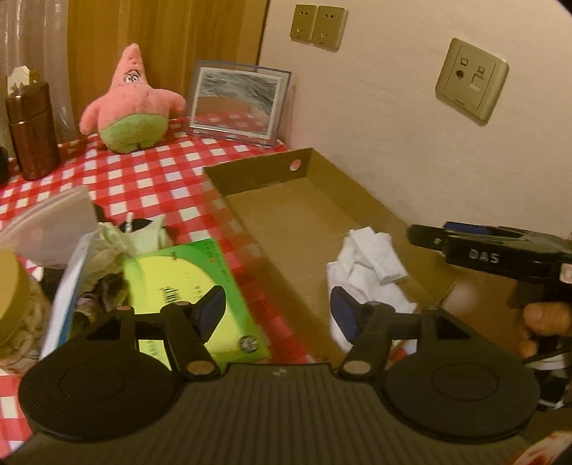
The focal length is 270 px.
So which is further, the spot at (251, 201) or the spot at (322, 353)?
Answer:
the spot at (251, 201)
So which is further, the spot at (474, 54) or the spot at (393, 13)?
Answer:
the spot at (393, 13)
So which is further, the spot at (267, 276) or the spot at (321, 268)?
Answer:
the spot at (321, 268)
